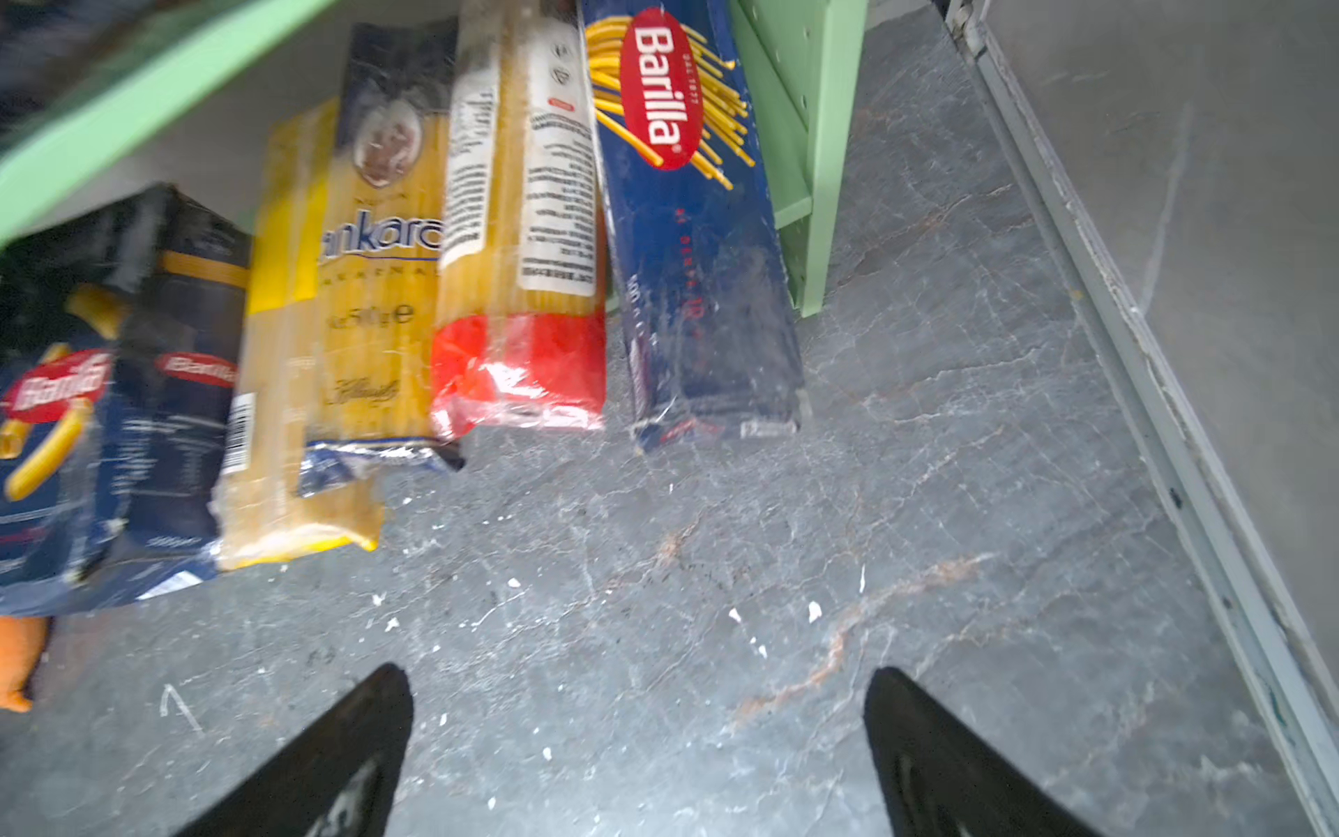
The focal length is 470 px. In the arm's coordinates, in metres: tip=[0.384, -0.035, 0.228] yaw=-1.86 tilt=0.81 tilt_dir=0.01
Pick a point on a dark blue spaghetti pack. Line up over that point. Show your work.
Dark blue spaghetti pack: pixel (708, 315)
Where the gripper would land: (738, 607)
Gap right in the picture ≈ 0.012 m (measured parallel to the ground, though from here the point appears left of the landing spot)
Gap up in the picture ≈ 0.105 m
Picture right, in the arm's axes = (cos(yaw), sin(yaw)) = (cos(-1.86), sin(-1.86)) = (-0.285, -0.958)
Picture up, in the arm's axes = (-sin(yaw), cos(yaw)) = (0.958, -0.285)
Move = gap right × picture right + gap up × picture up = 0.012 × (-0.285, -0.958) + 0.105 × (0.958, -0.285) = (0.097, -0.041) m
Target = tip + move = (0.384, -0.035) + (0.097, -0.041) = (0.481, -0.076) m
Distance to move = √(0.097² + (-0.041)²) = 0.105 m
Lined up before moving (within 0.02 m)? 0.105 ≥ 0.02, so no
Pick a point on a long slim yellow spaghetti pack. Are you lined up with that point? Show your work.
Long slim yellow spaghetti pack: pixel (276, 524)
Where the gripper would land: (738, 607)
Gap right in the picture ≈ -0.199 m
Gap up in the picture ≈ 0.041 m
Picture right, in the arm's axes = (cos(yaw), sin(yaw)) = (cos(-1.86), sin(-1.86)) = (-0.285, -0.958)
Picture up, in the arm's axes = (-sin(yaw), cos(yaw)) = (0.958, -0.285)
Move = gap right × picture right + gap up × picture up = -0.199 × (-0.285, -0.958) + 0.041 × (0.958, -0.285) = (0.096, 0.179) m
Target = tip + move = (0.384, -0.035) + (0.096, 0.179) = (0.480, 0.144) m
Distance to move = √(0.096² + 0.179²) = 0.203 m
Lined up (within 0.02 m)? 0.203 ≥ 0.02, so no
